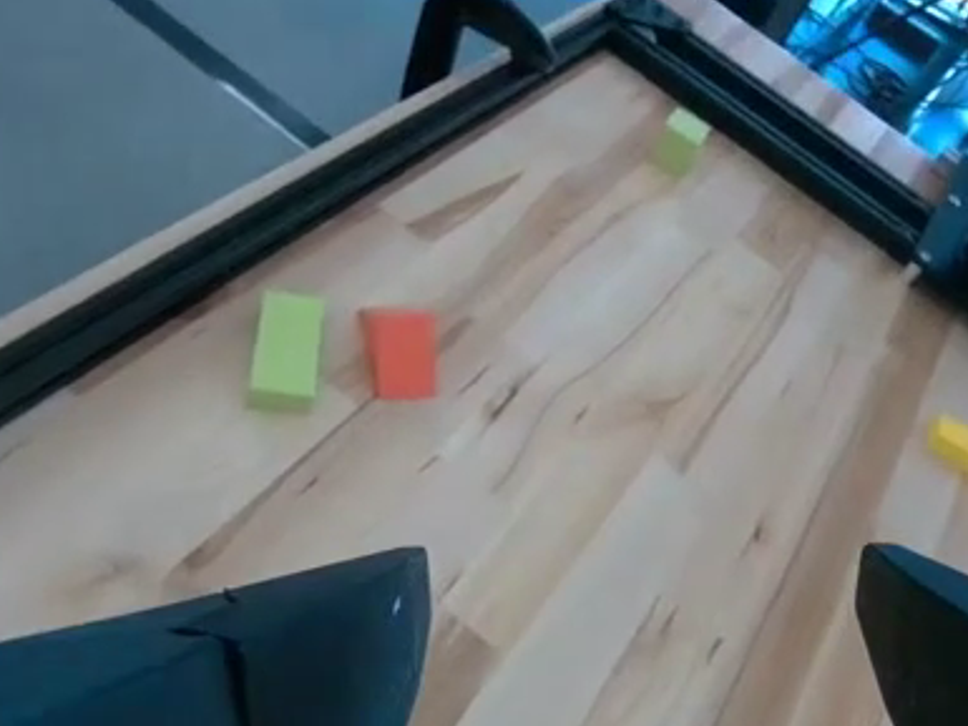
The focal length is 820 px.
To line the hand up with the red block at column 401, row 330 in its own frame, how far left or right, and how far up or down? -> left: 10.1 cm, then down: 3.3 cm
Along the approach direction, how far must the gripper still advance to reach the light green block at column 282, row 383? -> roughly 27.1 cm
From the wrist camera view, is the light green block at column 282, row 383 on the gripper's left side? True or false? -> true
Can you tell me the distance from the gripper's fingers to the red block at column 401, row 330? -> roughly 33.7 cm
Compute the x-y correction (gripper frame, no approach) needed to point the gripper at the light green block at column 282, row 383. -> left: 14.8 cm, then down: 4.8 cm
